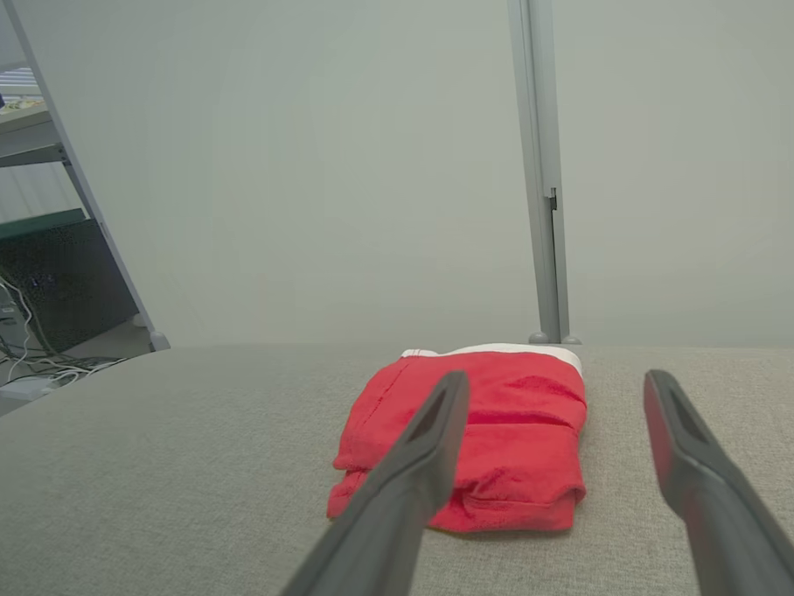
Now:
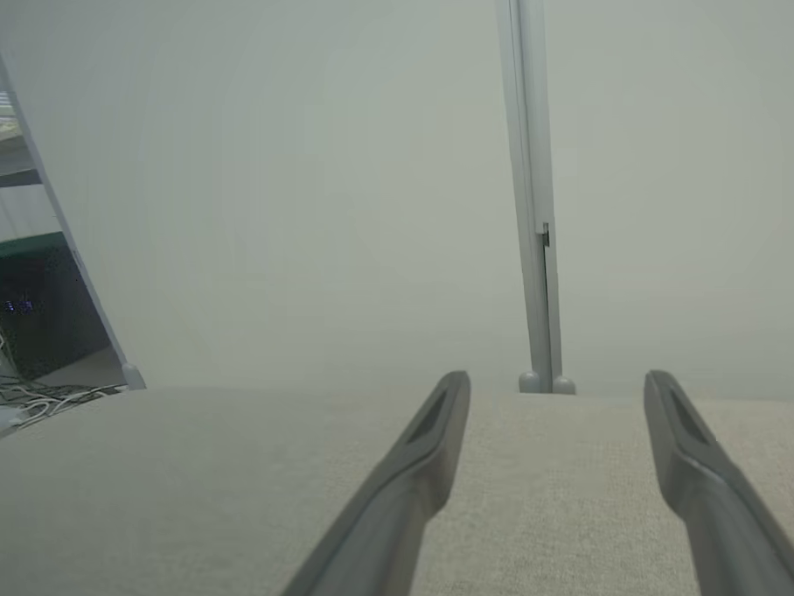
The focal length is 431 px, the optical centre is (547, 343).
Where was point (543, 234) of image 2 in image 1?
[551, 198]
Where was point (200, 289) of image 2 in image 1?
[224, 257]
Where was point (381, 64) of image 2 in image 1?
[392, 31]
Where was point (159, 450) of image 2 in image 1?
[210, 390]
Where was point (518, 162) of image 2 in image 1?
[526, 125]
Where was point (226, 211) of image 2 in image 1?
[246, 180]
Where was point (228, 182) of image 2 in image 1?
[248, 152]
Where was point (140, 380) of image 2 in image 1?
[166, 344]
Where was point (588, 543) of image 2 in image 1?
[593, 446]
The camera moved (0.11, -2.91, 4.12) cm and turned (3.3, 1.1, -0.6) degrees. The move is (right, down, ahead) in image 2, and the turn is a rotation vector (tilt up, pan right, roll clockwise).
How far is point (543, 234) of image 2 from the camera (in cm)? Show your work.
Same point in image 1: (551, 198)
Lens distortion: small
Without the rotation = (551, 198) rotated by (-3.3, -1.1, 0.6) degrees = (544, 225)
Shift in y = 225 - 234 = -9 px, too small to triangulate
Depth by eye ≈ 70.3 cm
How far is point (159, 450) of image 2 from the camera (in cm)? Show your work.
Same point in image 1: (210, 390)
Lens distortion: too large to triangulate
Depth by eye ≈ 39.1 cm
